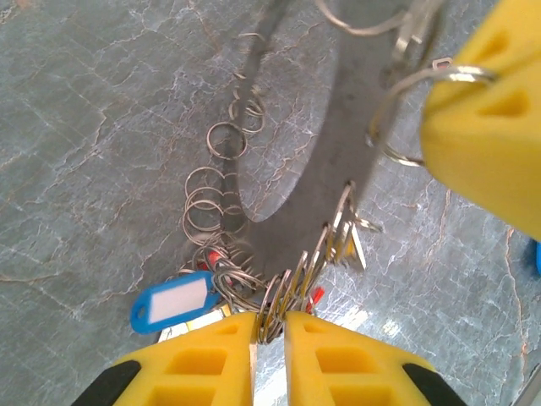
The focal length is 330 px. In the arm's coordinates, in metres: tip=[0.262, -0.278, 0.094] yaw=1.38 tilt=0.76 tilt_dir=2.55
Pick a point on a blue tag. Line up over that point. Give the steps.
Blue tag: at (183, 299)
Spot straight below the gripper: (221, 309)
Gap right in the image ≈ -0.018 m
Gap up in the image ≈ 0.005 m
Image right, in the arm's axes = (cos(yaw), sin(yaw)) = (cos(1.38), sin(1.38)) = (0.190, 0.982)
Image up, in the arm's axes = (-sin(yaw), cos(yaw)) = (-0.982, 0.190)
Move = gap right × image right + gap up × image up = -0.018 × (0.190, 0.982) + 0.005 × (-0.982, 0.190) = (-0.008, -0.017) m
New position = tip + move = (0.262, -0.278) + (-0.008, -0.017) = (0.254, -0.295) m
Distance to move = √((-0.008)² + (-0.017)²) = 0.019 m
Lined up before moving (within 0.02 m)? 0.019 < 0.02, so yes
